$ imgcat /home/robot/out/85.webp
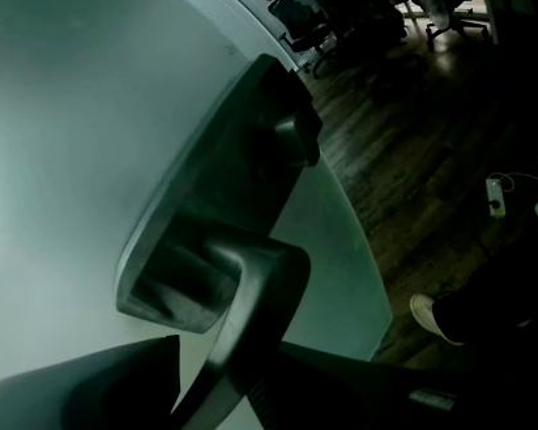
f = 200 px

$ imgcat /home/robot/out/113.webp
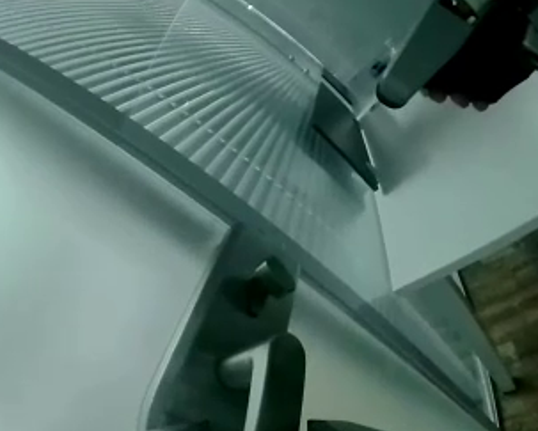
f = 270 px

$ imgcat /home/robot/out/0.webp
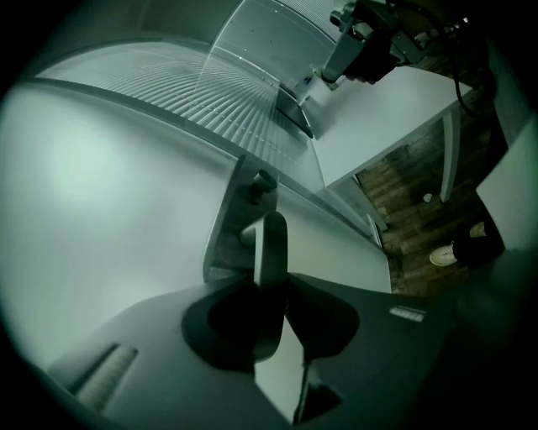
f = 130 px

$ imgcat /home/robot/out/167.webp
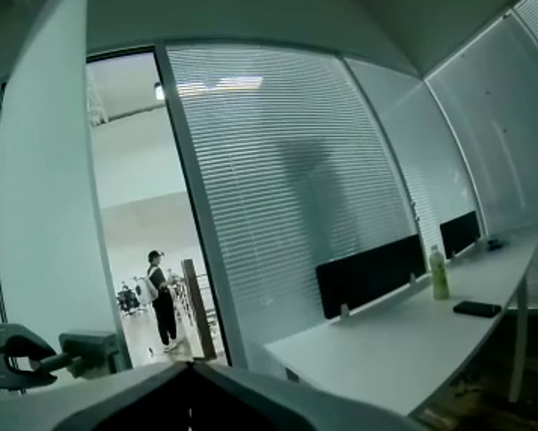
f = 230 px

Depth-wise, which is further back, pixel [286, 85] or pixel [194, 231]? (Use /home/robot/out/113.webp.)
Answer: Pixel [286, 85].
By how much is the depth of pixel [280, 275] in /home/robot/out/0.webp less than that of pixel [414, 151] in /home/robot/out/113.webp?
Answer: 0.58 m.
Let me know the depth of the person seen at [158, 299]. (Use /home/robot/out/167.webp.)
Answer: 2.35 m.
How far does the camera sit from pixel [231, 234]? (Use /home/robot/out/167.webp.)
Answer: 0.90 m.
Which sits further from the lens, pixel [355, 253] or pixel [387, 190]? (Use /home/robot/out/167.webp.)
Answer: Pixel [387, 190].
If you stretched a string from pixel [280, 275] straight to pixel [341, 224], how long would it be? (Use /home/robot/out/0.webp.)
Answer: 0.39 m.
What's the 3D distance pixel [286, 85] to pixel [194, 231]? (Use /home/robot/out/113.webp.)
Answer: 0.84 m.
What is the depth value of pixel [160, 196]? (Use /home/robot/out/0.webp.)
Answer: 0.13 m.
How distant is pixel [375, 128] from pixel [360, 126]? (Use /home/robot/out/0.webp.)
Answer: 0.07 m.
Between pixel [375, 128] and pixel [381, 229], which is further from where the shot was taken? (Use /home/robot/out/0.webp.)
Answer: Pixel [381, 229].
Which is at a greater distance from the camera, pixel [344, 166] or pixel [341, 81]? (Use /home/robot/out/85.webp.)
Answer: Pixel [341, 81].
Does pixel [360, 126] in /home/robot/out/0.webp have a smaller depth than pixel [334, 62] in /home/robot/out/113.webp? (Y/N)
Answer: Y.
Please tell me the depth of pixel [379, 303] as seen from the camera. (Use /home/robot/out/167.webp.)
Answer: 1.05 m.
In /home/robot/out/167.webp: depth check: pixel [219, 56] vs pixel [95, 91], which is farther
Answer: Pixel [95, 91].
